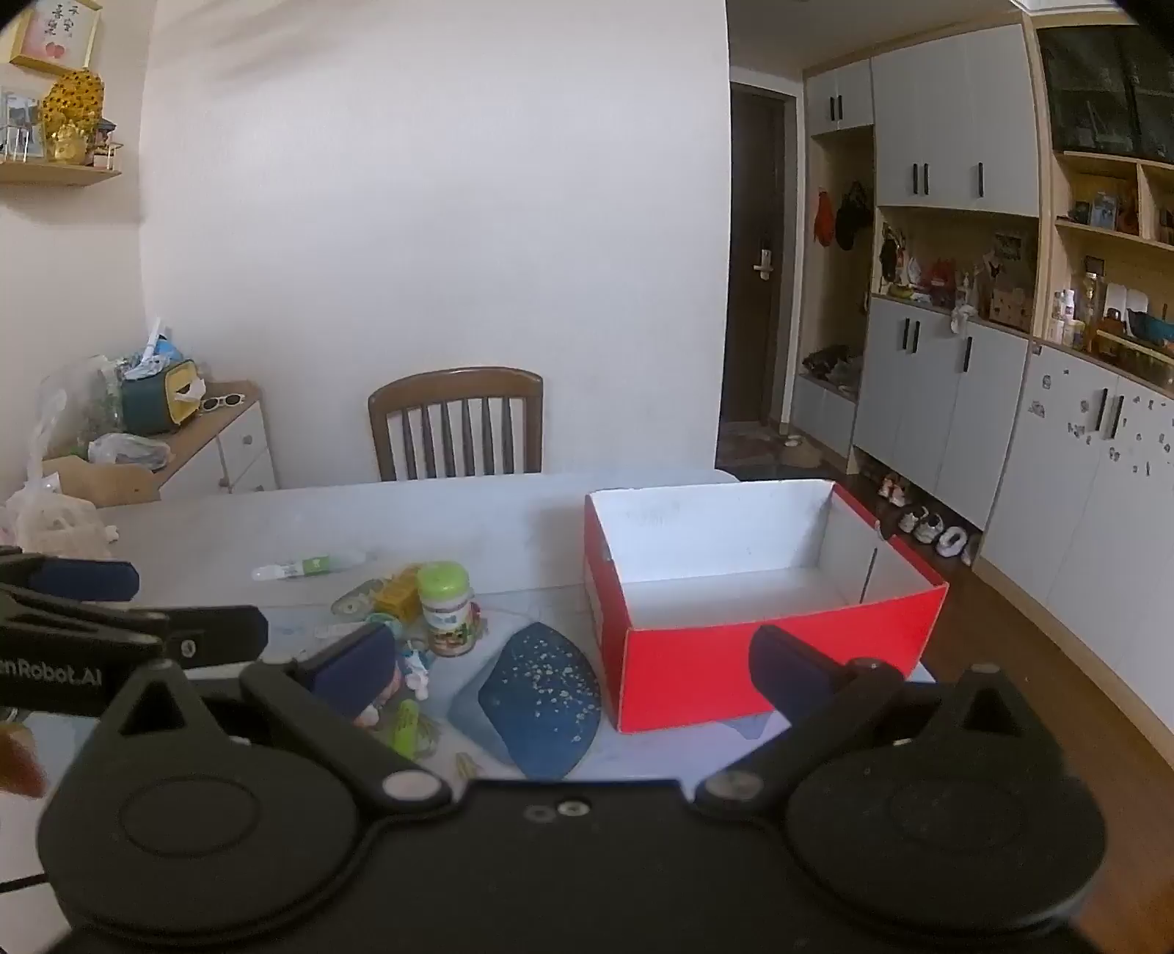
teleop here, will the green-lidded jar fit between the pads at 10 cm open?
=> yep
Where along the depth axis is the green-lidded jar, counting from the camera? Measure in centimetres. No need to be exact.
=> 45
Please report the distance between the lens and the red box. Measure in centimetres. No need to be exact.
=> 58
